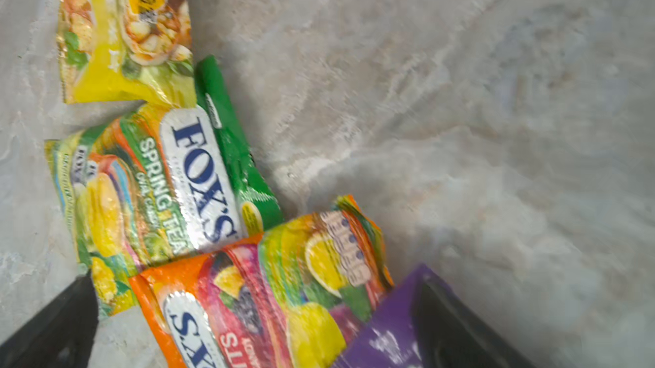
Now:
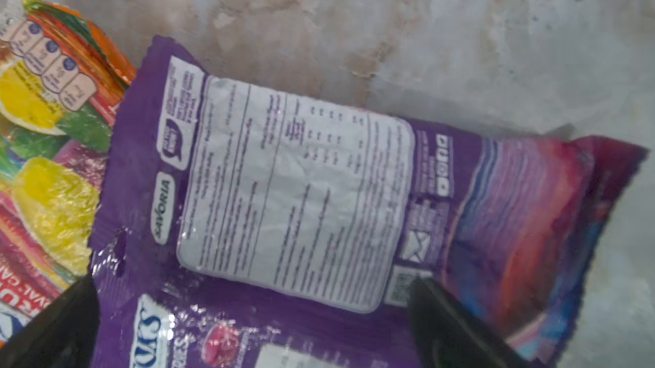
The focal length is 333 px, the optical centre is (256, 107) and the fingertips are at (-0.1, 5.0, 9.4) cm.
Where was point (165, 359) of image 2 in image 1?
out of view
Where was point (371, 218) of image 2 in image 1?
out of view
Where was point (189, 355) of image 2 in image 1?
out of view
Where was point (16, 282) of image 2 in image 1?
out of view
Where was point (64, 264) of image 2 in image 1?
out of view
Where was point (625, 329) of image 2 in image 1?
out of view
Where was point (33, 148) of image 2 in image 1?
[318, 297]
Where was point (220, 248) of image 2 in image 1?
out of view
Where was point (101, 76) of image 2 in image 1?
[374, 269]
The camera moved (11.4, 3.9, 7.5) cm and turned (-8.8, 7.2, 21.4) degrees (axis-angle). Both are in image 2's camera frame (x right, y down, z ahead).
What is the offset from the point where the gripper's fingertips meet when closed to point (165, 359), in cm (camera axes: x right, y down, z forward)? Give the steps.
In image 1: out of view, so can't triangulate
Depth ≈ 10.1 cm
Right of the camera ≈ -2.7 cm
Down from the camera ≈ 7.2 cm
Offset = (right, down, depth) - fingertips = (-2.7, 7.2, 10.1) - (-0.1, 5.0, 9.4) = (-2.6, 2.2, 0.7) cm
Between the fingers? no
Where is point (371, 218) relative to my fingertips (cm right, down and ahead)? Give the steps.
In image 1: out of view, so can't triangulate
Depth ≈ 9.2 cm
Right of the camera ≈ 3.2 cm
Down from the camera ≈ 2.9 cm
Offset = (right, down, depth) - fingertips = (3.2, 2.9, 9.2) - (-0.1, 5.0, 9.4) = (3.3, -2.1, -0.2) cm
Between the fingers? no
